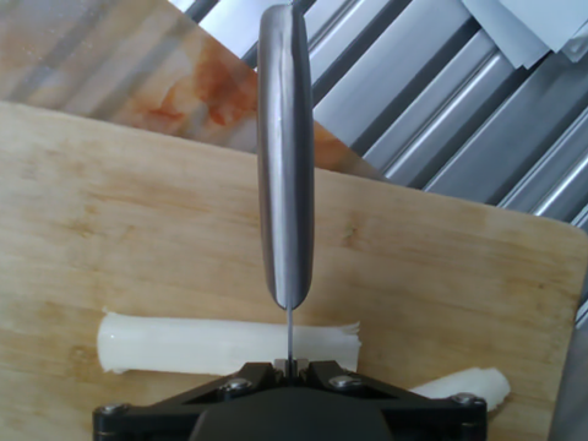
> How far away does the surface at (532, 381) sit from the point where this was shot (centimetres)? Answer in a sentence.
The surface at (532, 381) has a depth from the camera of 30.3 centimetres.
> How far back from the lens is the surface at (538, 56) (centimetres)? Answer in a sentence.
The surface at (538, 56) has a depth from the camera of 31.5 centimetres.
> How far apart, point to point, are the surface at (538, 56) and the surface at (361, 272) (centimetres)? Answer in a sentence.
The distance from the surface at (538, 56) to the surface at (361, 272) is 16.0 centimetres.
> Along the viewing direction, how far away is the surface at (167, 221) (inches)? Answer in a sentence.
Relative to the camera, the surface at (167, 221) sits at a depth of 11.6 inches.
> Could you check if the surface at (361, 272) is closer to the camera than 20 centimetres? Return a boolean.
False
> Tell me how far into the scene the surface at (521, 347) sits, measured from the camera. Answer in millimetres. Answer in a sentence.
Seen from the camera, the surface at (521, 347) lies at a depth of 302 millimetres.
